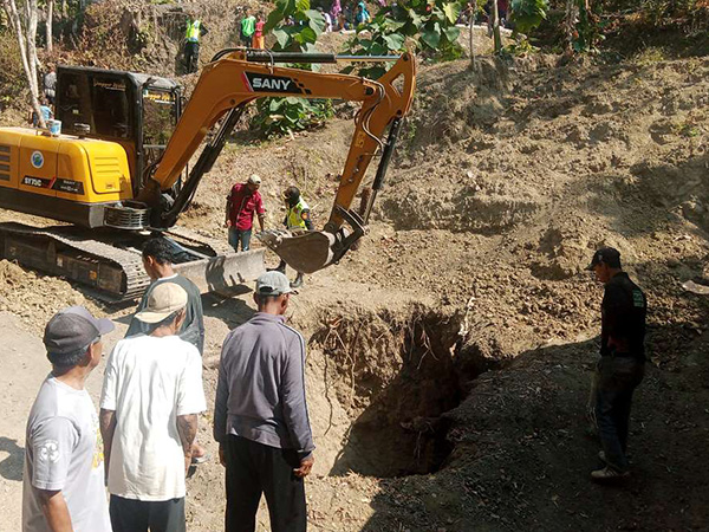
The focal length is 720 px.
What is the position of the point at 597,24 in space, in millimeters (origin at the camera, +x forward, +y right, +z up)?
(15391, 5114, 5093)

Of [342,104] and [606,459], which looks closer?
[606,459]

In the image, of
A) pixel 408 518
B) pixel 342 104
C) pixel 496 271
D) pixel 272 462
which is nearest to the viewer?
pixel 272 462

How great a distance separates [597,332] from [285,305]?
5570 mm

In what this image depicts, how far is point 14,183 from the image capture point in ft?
30.7

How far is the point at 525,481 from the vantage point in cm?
633

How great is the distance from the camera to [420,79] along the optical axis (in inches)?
604

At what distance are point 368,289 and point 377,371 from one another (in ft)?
4.43

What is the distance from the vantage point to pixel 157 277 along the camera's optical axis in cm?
517

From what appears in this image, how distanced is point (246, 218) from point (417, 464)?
409 centimetres

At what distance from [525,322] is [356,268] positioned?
295 cm

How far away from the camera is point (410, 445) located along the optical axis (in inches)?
356

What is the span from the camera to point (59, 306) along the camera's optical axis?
8.49m

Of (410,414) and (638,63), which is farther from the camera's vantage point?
(638,63)

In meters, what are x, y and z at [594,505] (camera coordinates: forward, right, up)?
(6.11, 2.01, -2.00)

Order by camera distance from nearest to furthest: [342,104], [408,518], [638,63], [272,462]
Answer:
[272,462] → [408,518] → [638,63] → [342,104]

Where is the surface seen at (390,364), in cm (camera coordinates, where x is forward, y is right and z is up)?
(952, 47, -130)

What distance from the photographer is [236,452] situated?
4158 millimetres

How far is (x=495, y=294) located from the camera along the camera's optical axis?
9917 mm

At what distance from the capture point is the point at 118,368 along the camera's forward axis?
3.53 metres

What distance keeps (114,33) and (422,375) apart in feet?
49.9

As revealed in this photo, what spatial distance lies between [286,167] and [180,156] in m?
5.13

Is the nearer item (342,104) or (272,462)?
(272,462)
